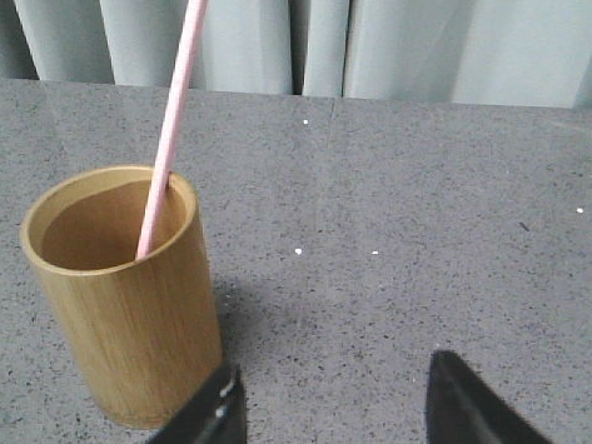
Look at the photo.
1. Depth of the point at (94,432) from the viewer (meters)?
0.355 m
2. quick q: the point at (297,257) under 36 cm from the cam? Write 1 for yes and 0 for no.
0
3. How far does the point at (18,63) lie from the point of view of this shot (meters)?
0.696 m
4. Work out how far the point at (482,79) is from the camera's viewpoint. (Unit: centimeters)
64.6 cm
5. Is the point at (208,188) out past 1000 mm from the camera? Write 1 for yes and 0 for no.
0
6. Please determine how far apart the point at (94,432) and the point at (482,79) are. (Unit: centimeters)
50.4 cm
